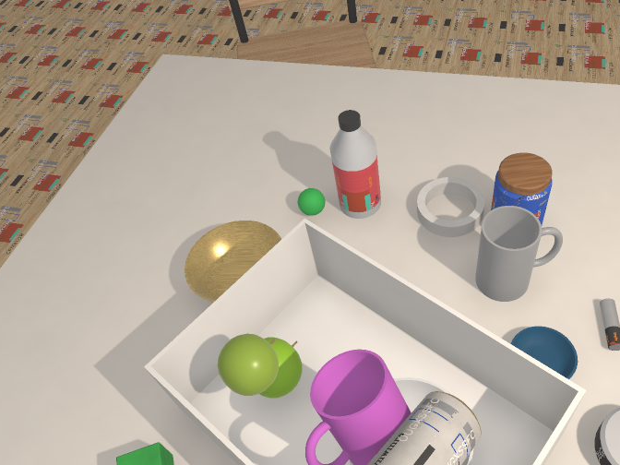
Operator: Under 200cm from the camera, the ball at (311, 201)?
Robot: Yes
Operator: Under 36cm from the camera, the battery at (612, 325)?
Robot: No
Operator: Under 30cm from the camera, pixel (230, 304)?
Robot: No
